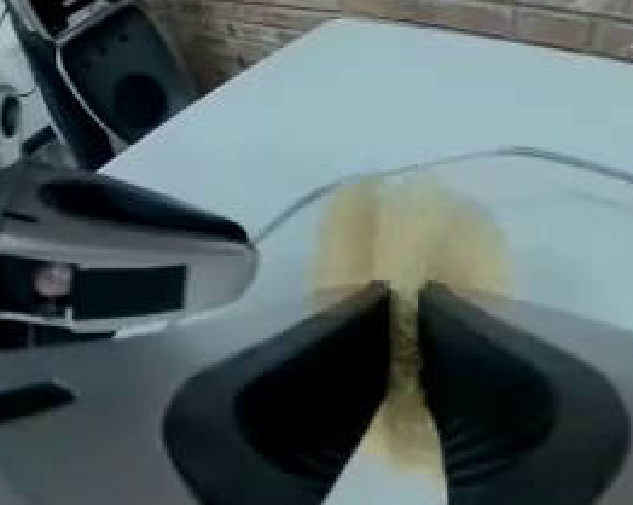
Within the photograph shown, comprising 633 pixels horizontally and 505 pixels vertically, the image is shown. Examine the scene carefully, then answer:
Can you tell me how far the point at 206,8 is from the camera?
99.2cm

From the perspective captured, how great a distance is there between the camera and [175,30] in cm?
126.7

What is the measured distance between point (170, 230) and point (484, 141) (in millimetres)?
257

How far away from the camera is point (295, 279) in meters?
0.264

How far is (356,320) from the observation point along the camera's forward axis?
106 millimetres

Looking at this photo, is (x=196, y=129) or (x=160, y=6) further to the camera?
(x=160, y=6)

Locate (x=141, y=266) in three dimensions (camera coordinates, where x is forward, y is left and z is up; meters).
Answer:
(0.137, 0.063, -0.008)

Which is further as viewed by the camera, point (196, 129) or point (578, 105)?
point (196, 129)

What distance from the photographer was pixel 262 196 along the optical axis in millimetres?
316

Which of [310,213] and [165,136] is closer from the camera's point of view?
[310,213]

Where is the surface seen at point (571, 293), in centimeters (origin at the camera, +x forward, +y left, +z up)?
(19.7, -14.9, -3.6)

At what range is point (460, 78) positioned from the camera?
0.343m

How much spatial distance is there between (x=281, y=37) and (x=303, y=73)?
21.16 inches

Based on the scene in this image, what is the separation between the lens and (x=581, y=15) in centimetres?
33.9

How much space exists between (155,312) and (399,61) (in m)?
0.383

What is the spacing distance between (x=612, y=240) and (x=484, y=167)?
11.3 cm

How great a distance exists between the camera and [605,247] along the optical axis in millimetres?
201

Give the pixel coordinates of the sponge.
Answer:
[392,230]
